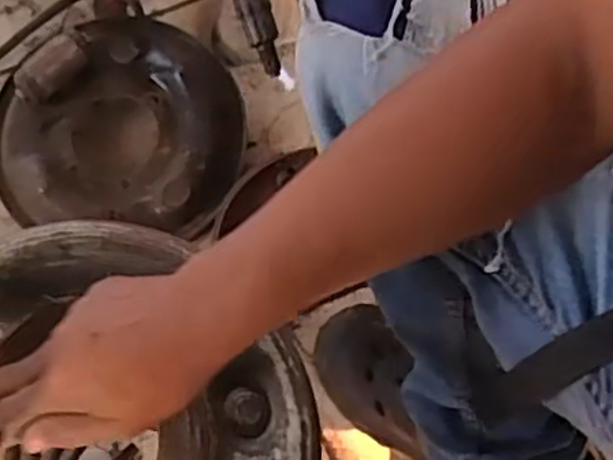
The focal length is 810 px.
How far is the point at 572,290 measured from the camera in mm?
476

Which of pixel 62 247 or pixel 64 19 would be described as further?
pixel 64 19

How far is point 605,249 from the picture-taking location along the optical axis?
469 mm

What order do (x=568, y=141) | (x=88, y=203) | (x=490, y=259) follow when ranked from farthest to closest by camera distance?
(x=88, y=203)
(x=490, y=259)
(x=568, y=141)

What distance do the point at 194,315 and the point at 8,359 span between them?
0.439 ft

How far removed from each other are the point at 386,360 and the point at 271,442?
0.981 feet

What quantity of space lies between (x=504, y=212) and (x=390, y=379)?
38.0cm

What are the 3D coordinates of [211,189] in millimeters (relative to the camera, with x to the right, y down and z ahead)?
(-98, -41, 827)

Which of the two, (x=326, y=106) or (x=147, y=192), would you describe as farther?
(x=147, y=192)

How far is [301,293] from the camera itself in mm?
401

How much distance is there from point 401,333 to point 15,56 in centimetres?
59.0

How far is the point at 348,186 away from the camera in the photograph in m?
0.385

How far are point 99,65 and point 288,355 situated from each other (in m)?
0.507

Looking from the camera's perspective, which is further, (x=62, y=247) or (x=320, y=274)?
(x=62, y=247)

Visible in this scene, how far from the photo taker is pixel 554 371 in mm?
499

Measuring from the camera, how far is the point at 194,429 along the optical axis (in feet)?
1.544

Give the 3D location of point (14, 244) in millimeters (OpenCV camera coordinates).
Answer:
(-182, 8, 487)

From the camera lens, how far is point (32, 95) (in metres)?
0.832

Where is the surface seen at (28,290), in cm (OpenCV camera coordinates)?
(-17.5, 3.8, 49.1)

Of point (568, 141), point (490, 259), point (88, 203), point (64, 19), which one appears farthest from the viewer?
point (64, 19)

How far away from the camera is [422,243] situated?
0.401m

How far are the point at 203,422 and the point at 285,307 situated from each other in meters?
0.117

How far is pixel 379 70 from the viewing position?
0.493 m
